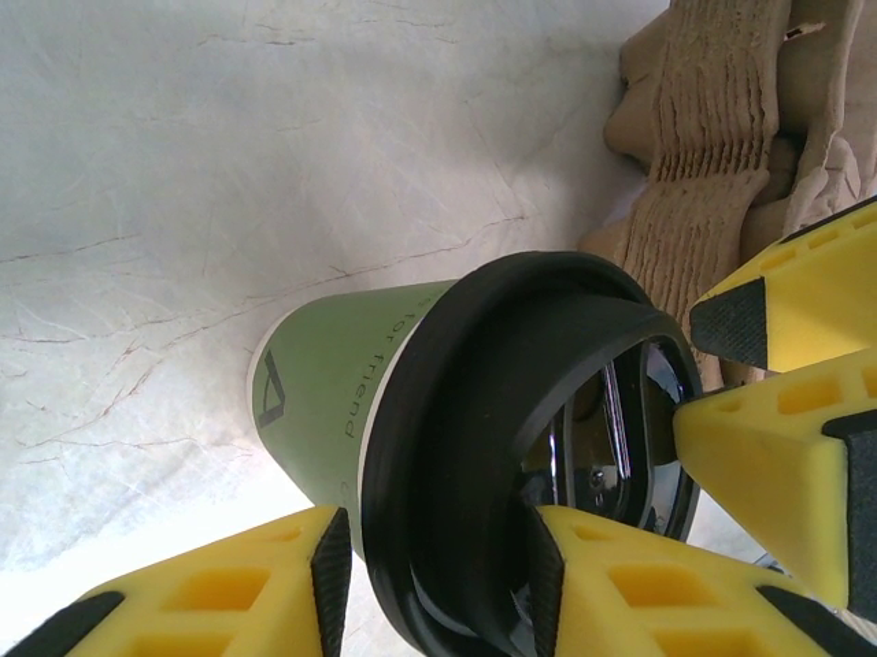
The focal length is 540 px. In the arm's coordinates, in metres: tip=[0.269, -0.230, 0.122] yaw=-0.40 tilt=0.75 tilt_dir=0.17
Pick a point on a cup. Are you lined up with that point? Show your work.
Cup: pixel (330, 397)
Going straight down, the gripper lands at: (435, 533)
Error right in the picture ≈ -0.002 m
Error up in the picture ≈ 0.019 m
Picture right, in the arm's axes = (cos(yaw), sin(yaw)) = (cos(-0.40), sin(-0.40)) = (0.921, -0.389)
Picture up, in the arm's axes = (-sin(yaw), cos(yaw)) = (0.389, 0.921)
Move = error right × picture right + error up × picture up = -0.002 × (0.921, -0.389) + 0.019 × (0.389, 0.921) = (0.006, 0.018) m
Goal = tip + move = (0.269, -0.230) + (0.006, 0.018) = (0.275, -0.212) m
Length of the move = √(0.006² + 0.018²) = 0.019 m
Lined up (within 0.02 m)? 0.019 < 0.02, so yes
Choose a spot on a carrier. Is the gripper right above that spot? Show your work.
Carrier: pixel (713, 123)
Going straight down, the gripper lands at: (435, 533)
Error right in the picture ≈ 0.177 m
Error up in the picture ≈ 0.110 m
Picture right, in the arm's axes = (cos(yaw), sin(yaw)) = (cos(-0.40), sin(-0.40)) = (0.921, -0.389)
Picture up, in the arm's axes = (-sin(yaw), cos(yaw)) = (0.389, 0.921)
Move = error right × picture right + error up × picture up = 0.177 × (0.921, -0.389) + 0.110 × (0.389, 0.921) = (0.206, 0.032) m
Goal = tip + move = (0.269, -0.230) + (0.206, 0.032) = (0.475, -0.198) m
Length of the move = √(0.206² + 0.032²) = 0.208 m
Lined up (within 0.02 m)? 0.208 ≥ 0.02, so no
